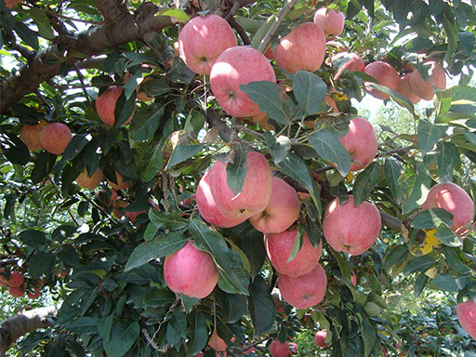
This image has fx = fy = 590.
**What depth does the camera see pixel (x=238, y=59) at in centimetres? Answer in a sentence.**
I'd say 68.3 centimeters.

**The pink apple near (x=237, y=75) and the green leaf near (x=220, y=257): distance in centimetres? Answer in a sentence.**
I get 20.9 centimeters.

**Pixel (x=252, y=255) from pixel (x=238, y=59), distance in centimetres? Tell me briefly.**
Best guess: 27.7 centimeters.

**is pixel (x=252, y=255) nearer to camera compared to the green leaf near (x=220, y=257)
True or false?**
false

